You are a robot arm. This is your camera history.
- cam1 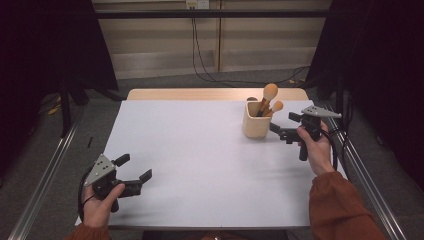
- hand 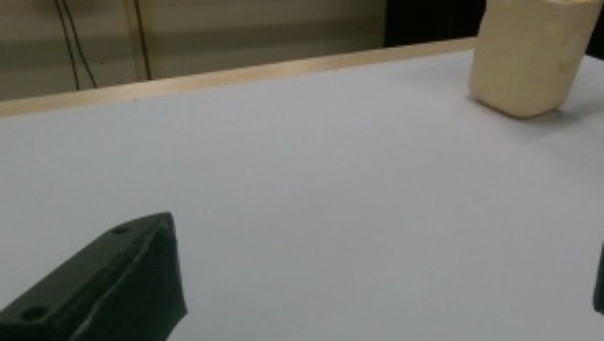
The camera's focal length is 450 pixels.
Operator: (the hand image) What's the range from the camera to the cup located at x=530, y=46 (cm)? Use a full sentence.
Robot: The z-distance from the camera to the cup located at x=530, y=46 is 38 centimeters.
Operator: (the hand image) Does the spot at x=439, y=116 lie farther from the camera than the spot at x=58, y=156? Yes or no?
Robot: yes
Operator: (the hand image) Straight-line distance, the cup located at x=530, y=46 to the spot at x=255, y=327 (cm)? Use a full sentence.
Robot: The segment joining the cup located at x=530, y=46 and the spot at x=255, y=327 has a length of 34 centimeters.
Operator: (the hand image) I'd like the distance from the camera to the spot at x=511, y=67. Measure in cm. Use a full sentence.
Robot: Looking through the camera, the spot at x=511, y=67 is about 40 centimeters away.
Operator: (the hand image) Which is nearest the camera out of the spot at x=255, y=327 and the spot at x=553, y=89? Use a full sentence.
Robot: For the spot at x=255, y=327 versus the spot at x=553, y=89, closer to the camera is the spot at x=255, y=327.
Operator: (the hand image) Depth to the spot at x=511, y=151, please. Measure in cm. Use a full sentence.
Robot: The estimated depth of the spot at x=511, y=151 from the camera is 36 centimeters.
